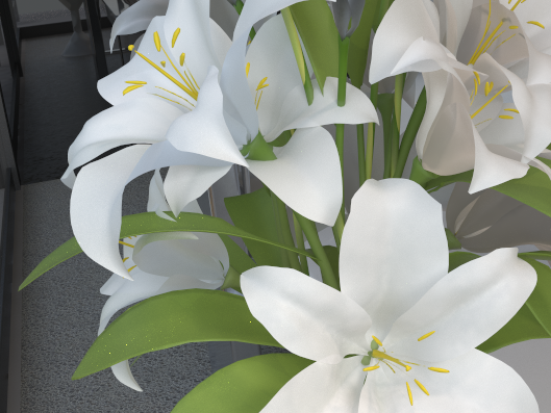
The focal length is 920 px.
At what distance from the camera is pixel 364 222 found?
57cm

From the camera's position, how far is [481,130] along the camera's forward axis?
63cm

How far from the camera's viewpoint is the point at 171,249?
703 mm

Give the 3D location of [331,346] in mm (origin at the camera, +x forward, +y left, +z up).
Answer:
(579, -35, -88)

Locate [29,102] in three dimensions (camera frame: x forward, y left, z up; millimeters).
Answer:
(3871, 1007, 430)

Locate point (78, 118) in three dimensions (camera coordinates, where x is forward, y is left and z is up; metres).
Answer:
(3.94, 0.82, 0.37)

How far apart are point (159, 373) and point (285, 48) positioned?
1784mm

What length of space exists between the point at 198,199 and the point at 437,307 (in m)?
1.37

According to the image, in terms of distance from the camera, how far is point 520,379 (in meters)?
0.57

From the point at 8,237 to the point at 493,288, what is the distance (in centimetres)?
280

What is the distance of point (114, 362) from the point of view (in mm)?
636

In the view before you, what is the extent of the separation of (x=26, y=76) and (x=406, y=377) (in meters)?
3.47

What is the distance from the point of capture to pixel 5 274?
283cm

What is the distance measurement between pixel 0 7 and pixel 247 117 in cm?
341

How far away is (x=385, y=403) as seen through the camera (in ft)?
1.96

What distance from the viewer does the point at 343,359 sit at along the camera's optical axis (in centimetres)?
61

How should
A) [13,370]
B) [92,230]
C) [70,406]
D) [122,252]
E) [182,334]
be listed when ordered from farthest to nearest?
[122,252] > [13,370] > [70,406] > [182,334] > [92,230]

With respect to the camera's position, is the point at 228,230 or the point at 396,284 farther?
the point at 228,230

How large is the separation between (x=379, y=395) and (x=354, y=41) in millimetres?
255

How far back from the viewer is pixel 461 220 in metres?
0.82

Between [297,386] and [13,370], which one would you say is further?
[13,370]

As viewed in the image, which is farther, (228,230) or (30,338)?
(30,338)

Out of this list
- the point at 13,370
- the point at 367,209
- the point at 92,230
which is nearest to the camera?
the point at 92,230
